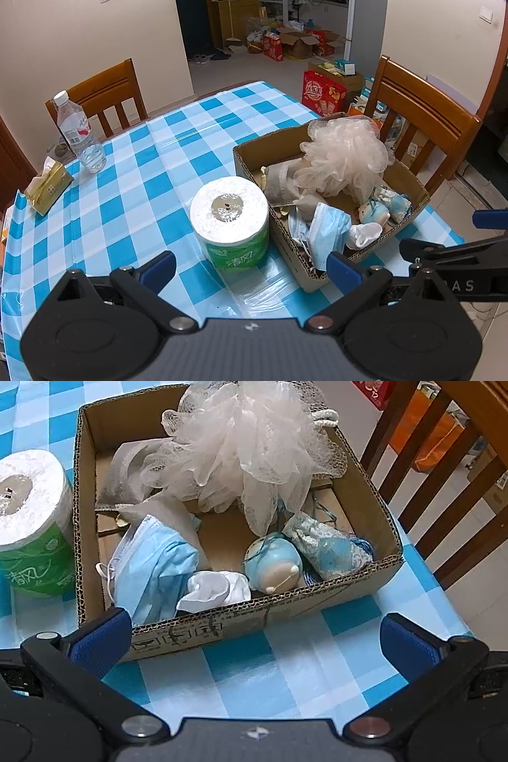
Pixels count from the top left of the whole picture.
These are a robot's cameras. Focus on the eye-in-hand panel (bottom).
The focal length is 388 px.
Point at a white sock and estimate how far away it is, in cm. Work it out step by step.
Location: (214, 592)
Edges: (207, 570), (215, 609)
Apparent span = sqrt((215 - 207)**2 + (609 - 570)**2) = 40 px
Actual span ~ 2.7 cm
Depth = focal length * actual span / apparent span = 388 * 2.7 / 40 = 26.2 cm
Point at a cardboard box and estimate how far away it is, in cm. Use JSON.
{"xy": [250, 615], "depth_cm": 27.7}
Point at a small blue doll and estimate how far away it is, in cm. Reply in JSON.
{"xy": [274, 566], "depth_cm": 30.0}
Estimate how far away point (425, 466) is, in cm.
150.3
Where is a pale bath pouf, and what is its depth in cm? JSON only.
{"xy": [250, 444], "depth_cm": 27.9}
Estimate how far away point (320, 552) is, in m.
0.325
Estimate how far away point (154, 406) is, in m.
0.393
